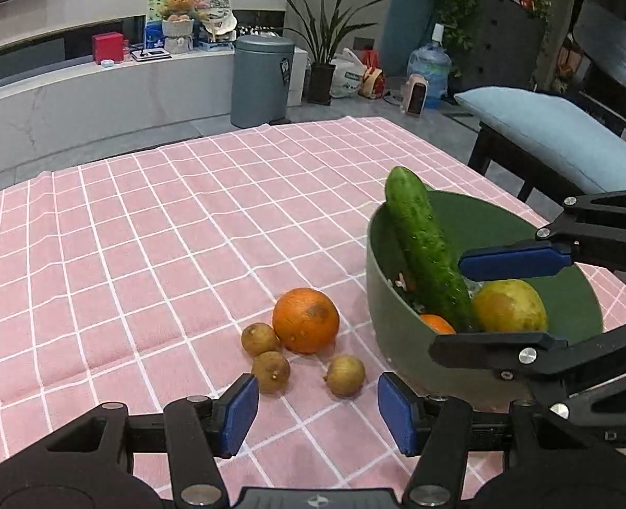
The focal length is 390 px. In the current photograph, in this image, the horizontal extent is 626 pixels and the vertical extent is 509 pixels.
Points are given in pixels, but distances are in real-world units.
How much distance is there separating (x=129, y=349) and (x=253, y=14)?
1.926 metres

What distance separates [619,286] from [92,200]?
0.673 meters

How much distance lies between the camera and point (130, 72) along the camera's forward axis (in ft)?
4.251

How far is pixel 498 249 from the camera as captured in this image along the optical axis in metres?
0.176

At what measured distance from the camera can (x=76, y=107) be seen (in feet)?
4.049

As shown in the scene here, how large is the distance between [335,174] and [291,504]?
0.463m

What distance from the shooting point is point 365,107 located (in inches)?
81.92

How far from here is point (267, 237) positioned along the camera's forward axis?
0.371 metres

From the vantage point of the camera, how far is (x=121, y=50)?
1316 millimetres

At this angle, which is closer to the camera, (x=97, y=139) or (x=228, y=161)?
(x=228, y=161)

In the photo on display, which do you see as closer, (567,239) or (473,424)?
(473,424)

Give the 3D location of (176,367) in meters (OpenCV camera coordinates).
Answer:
(-0.093, 0.075, 0.246)

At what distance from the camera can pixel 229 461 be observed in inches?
7.92

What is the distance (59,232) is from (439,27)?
2428 mm

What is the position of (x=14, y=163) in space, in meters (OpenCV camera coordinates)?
(-1.167, -0.386, 1.174)

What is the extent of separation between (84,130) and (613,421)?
1.676m

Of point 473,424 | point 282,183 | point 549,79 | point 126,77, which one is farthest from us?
point 549,79

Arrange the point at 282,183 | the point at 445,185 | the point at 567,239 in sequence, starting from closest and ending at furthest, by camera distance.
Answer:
the point at 567,239 → the point at 282,183 → the point at 445,185

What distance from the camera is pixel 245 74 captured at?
4.749 ft

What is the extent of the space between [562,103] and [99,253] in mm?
997

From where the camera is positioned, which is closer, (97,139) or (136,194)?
(136,194)

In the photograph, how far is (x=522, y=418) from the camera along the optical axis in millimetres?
86

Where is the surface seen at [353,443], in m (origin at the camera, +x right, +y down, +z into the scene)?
(0.025, 0.117, 0.222)
